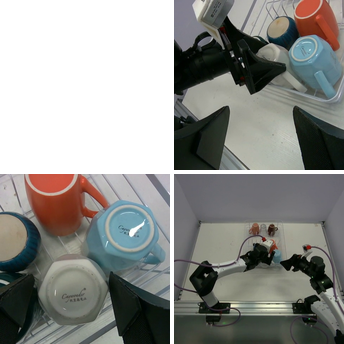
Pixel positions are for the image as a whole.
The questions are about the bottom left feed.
Operator: How far is the navy cup near (4, 240) from me, looking through this camera, in centimeters?
Robot: The depth of the navy cup near (4, 240) is 18 centimeters.
Operator: To center the gripper on the navy cup near (4, 240), go left or right?
Robot: In this image, the navy cup near (4, 240) sits on the gripper's left.
Operator: What lateral correction lines the TCP up with the light blue cup near (126, 235), in centimeters?
Robot: The left-right offset of the light blue cup near (126, 235) with respect to the end effector is 5 centimeters right.
Operator: How far are the pincers' tips from the cream-white cup near (73, 295), in centimeters?
Robot: The gap between the jaw tips and the cream-white cup near (73, 295) is about 3 centimeters.
